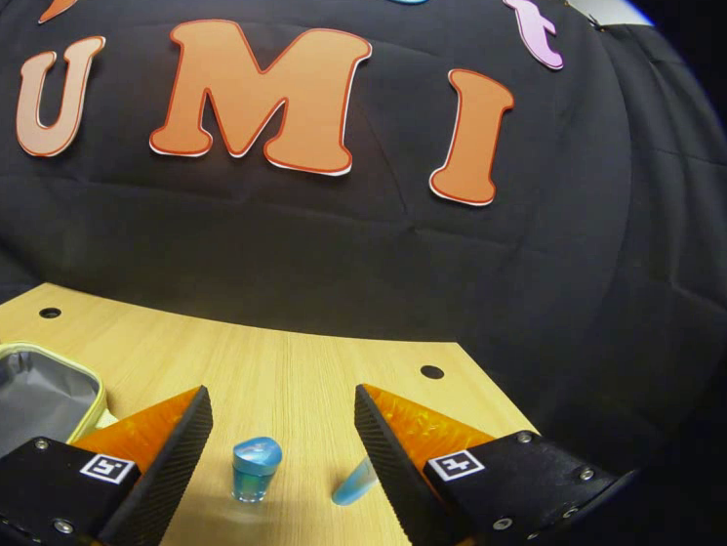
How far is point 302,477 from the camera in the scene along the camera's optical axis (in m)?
0.32

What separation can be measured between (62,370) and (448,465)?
1.590 feet

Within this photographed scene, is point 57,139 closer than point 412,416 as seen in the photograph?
No

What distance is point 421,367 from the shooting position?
648mm

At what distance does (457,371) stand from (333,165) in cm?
54.7

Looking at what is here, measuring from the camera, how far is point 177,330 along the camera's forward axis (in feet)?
1.84

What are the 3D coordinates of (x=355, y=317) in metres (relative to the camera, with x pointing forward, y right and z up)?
(0.680, -0.014, -0.110)

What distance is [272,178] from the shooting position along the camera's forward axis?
514mm

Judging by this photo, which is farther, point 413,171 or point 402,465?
point 413,171

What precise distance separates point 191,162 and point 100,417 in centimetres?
49.8

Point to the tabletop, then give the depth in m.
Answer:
(274, 370), 0.534 m

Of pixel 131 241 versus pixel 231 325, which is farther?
pixel 231 325

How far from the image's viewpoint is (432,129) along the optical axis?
53.5 cm

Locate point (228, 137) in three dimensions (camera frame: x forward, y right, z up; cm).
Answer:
(46.1, -22.2, 26.9)

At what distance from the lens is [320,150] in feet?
1.66

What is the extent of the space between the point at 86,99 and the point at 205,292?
1.821 ft

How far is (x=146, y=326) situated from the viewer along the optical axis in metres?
0.54

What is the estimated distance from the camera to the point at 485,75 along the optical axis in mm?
510
